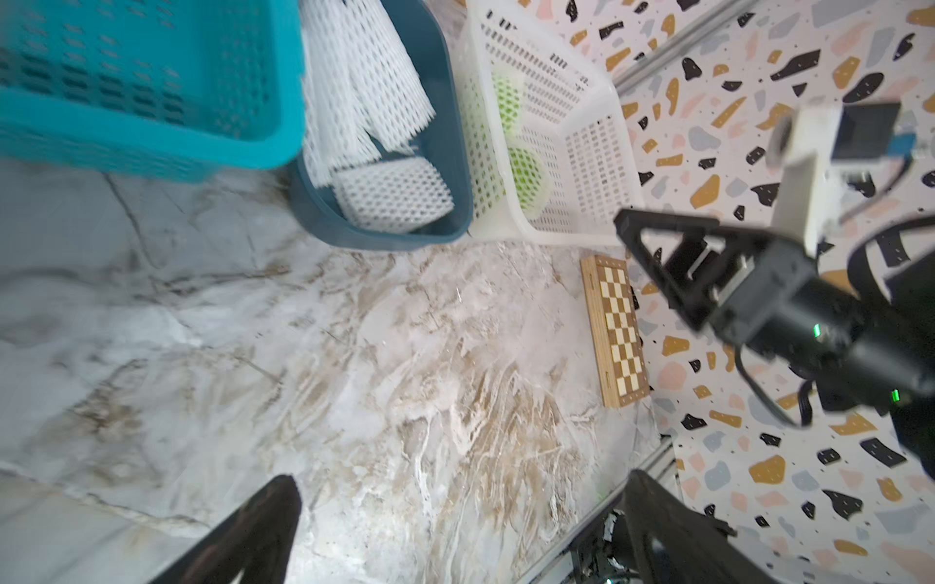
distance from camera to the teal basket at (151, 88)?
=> 22.4 cm
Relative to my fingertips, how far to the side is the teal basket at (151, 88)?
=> Left: 21.2 cm
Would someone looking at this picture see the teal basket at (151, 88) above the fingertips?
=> Yes
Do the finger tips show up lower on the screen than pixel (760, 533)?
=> No
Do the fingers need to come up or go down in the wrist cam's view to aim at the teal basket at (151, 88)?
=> Up
